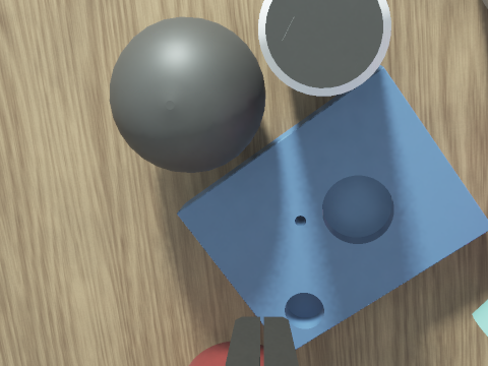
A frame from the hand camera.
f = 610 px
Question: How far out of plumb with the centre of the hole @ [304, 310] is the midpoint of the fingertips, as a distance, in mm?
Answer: 71 mm

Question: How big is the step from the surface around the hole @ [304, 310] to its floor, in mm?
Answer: 12 mm

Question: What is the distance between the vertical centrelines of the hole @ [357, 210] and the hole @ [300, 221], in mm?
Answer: 27 mm

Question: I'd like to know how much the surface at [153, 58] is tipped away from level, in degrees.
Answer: 36 deg

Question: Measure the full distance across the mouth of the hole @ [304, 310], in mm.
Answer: 19 mm

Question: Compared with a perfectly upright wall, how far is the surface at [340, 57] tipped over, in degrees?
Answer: 90 deg

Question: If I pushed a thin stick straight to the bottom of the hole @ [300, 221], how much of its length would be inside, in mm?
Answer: 9 mm

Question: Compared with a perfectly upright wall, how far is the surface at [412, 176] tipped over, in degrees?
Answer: 90 deg

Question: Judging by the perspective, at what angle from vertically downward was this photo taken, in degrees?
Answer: 16 deg

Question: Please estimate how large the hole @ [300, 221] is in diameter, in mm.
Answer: 5 mm

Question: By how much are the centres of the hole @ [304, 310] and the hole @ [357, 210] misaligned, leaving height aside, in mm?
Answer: 58 mm

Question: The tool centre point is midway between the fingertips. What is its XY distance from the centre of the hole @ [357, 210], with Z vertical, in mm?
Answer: 35 mm

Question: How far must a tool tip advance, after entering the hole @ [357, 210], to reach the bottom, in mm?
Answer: 10 mm

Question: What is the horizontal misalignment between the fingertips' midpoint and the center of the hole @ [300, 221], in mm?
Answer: 24 mm

